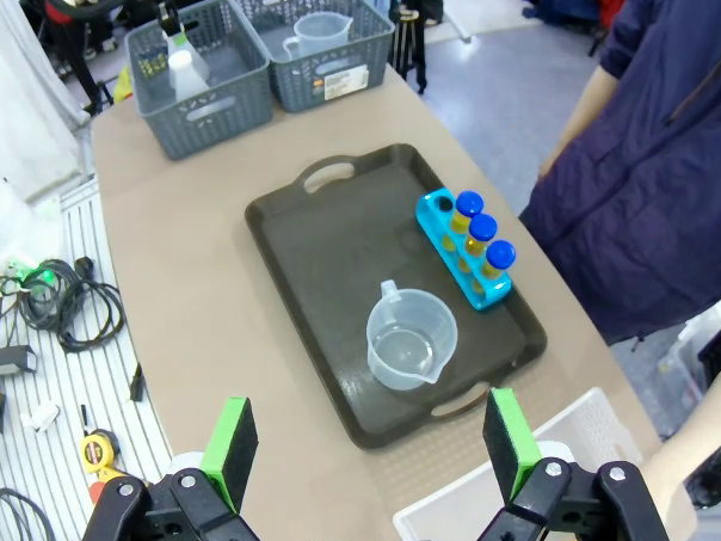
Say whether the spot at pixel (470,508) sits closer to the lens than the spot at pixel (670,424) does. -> Yes
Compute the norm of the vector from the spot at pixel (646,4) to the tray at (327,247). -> 59.5 centimeters
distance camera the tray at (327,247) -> 61.5 centimeters
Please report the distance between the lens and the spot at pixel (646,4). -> 42.9 centimeters
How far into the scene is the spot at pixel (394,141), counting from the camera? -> 70.8 centimeters
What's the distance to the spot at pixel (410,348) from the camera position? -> 54.9 centimeters
